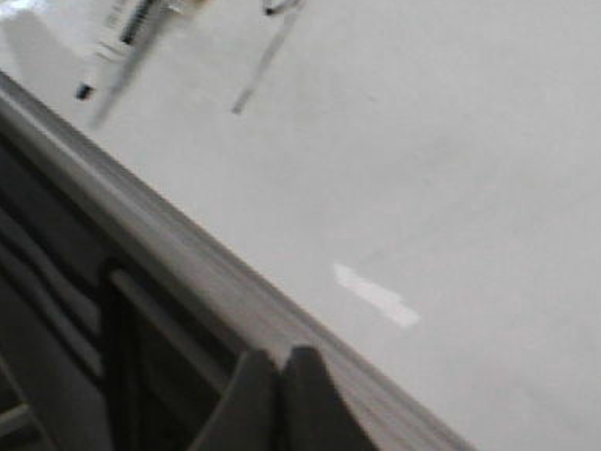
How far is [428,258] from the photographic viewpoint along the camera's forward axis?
0.22 m

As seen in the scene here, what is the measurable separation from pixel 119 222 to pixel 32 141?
98mm

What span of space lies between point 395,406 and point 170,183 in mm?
136

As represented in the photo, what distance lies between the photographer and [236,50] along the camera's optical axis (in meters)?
0.30

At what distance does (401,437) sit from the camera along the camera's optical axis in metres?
0.21

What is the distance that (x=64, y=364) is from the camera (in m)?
0.58

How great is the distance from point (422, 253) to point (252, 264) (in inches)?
2.52

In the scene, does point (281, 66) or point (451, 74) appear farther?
point (281, 66)

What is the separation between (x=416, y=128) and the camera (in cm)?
23.8

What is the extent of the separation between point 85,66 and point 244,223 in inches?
6.14

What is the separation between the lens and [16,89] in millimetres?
410

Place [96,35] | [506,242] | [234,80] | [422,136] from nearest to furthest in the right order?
[506,242]
[422,136]
[234,80]
[96,35]

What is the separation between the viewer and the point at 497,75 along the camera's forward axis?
226 mm

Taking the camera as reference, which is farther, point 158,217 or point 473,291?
point 158,217

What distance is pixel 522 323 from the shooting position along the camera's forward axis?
7.81 inches

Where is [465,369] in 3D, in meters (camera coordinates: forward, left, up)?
(0.204, -0.043, -0.038)

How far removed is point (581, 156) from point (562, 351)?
0.168 ft

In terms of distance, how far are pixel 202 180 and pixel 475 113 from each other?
111 millimetres

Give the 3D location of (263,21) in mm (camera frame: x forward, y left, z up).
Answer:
(300, 15, 81)

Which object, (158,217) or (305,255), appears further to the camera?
(158,217)

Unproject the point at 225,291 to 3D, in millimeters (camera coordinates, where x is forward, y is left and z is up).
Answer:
(257, 25, -22)

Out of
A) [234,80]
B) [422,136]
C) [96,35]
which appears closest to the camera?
[422,136]

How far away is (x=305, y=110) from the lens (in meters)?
0.27
